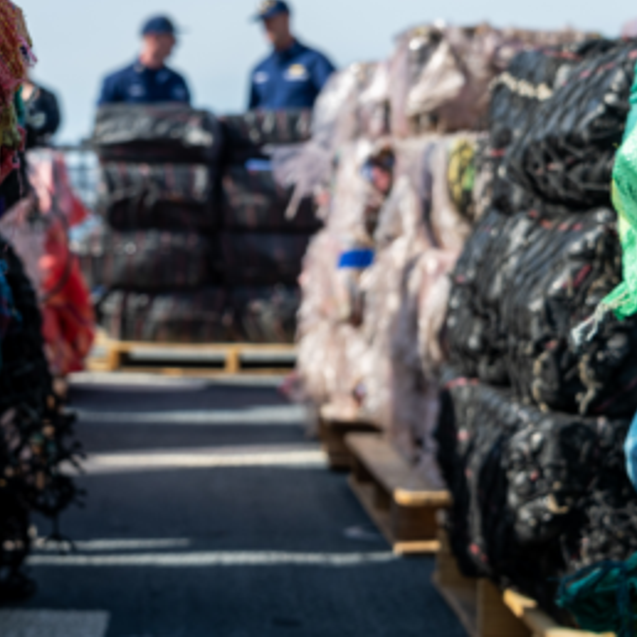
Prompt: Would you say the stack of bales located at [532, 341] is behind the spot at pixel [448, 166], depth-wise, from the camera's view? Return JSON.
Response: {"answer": false}

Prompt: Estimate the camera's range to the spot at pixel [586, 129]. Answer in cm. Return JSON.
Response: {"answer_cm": 341}

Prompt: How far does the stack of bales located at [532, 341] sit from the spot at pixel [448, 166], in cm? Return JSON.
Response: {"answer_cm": 123}

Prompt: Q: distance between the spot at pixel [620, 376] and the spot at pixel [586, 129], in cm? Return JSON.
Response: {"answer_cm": 51}

